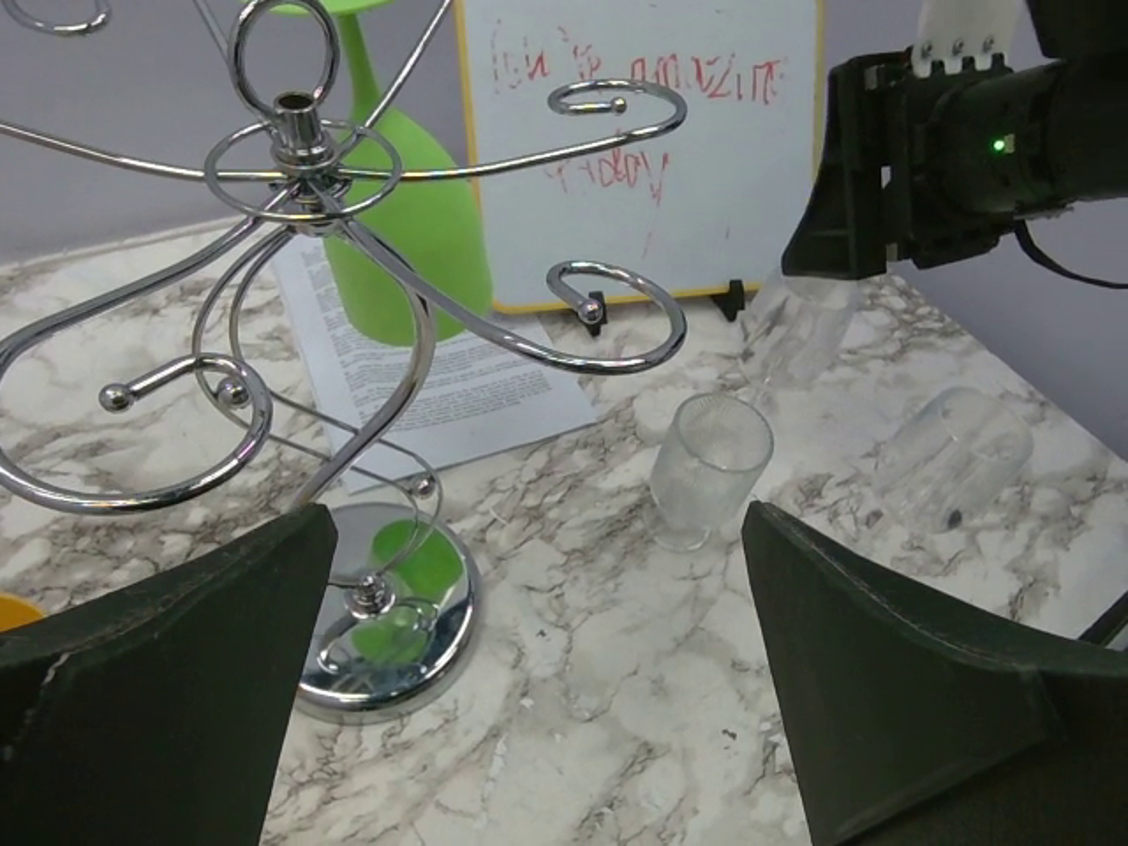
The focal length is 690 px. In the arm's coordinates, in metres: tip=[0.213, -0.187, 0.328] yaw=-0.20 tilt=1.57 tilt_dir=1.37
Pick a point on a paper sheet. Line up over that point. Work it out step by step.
Paper sheet: at (487, 400)
Spot straight below the gripper: (464, 818)
Gap right in the image ≈ -0.010 m (measured parallel to the ground, though from here the point appears right of the landing spot)
Gap up in the image ≈ 0.309 m
Image right, in the arm's axes = (cos(yaw), sin(yaw)) = (cos(-0.20), sin(-0.20)) = (0.980, -0.199)
Image up, in the arm's axes = (-sin(yaw), cos(yaw)) = (0.199, 0.980)
Move = gap right × image right + gap up × image up = -0.010 × (0.980, -0.199) + 0.309 × (0.199, 0.980) = (0.052, 0.305) m
Target = tip + move = (0.213, -0.187) + (0.052, 0.305) = (0.265, 0.118) m
Distance to move = √(0.052² + 0.305²) = 0.309 m
Lined up before the move (within 0.02 m)? 0.309 ≥ 0.02, so no
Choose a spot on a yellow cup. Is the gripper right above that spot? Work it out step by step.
Yellow cup: at (18, 607)
Spot straight below the gripper: (464, 818)
Gap right in the image ≈ -0.184 m
Gap up in the image ≈ 0.038 m
Image right, in the arm's axes = (cos(yaw), sin(yaw)) = (cos(-0.20), sin(-0.20)) = (0.980, -0.199)
Image up, in the arm's axes = (-sin(yaw), cos(yaw)) = (0.199, 0.980)
Move = gap right × image right + gap up × image up = -0.184 × (0.980, -0.199) + 0.038 × (0.199, 0.980) = (-0.173, 0.074) m
Target = tip + move = (0.213, -0.187) + (-0.173, 0.074) = (0.040, -0.113) m
Distance to move = √((-0.173)² + 0.074²) = 0.188 m
Lined up (within 0.02 m)? 0.188 ≥ 0.02, so no
